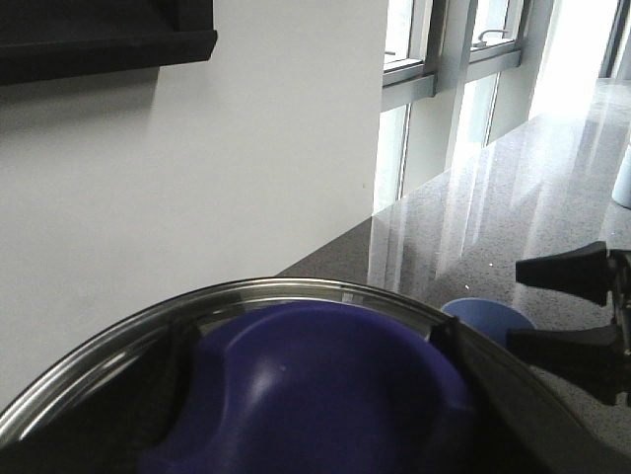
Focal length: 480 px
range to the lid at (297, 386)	9.3 cm.
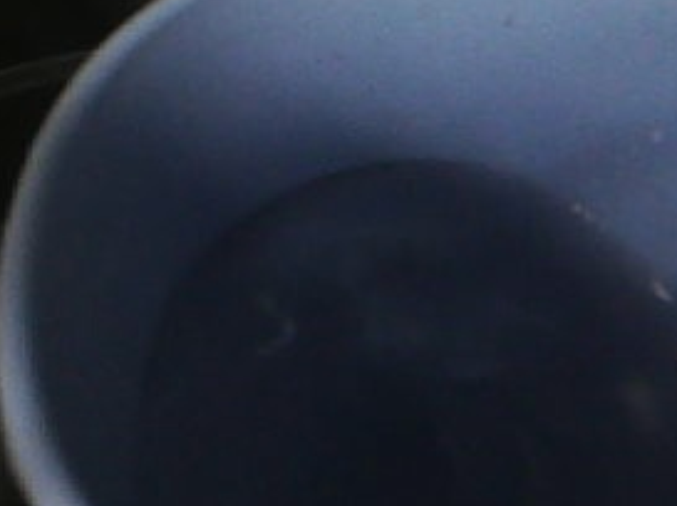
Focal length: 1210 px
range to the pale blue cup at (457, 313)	14.3 cm.
